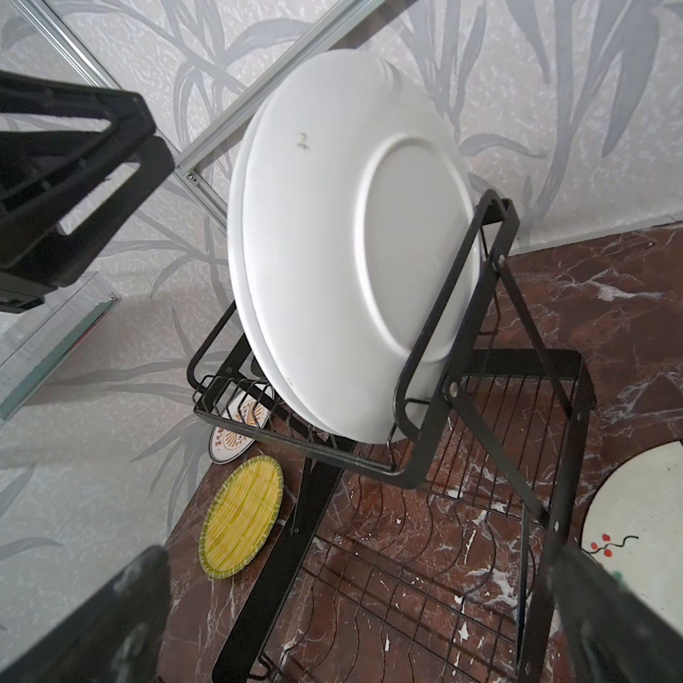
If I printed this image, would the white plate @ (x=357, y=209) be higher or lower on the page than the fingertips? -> higher
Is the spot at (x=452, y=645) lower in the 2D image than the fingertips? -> yes
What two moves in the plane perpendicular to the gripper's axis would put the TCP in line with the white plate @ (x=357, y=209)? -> 0.002 meters left and 0.061 meters up
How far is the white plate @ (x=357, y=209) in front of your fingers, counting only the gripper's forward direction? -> 0.117 meters
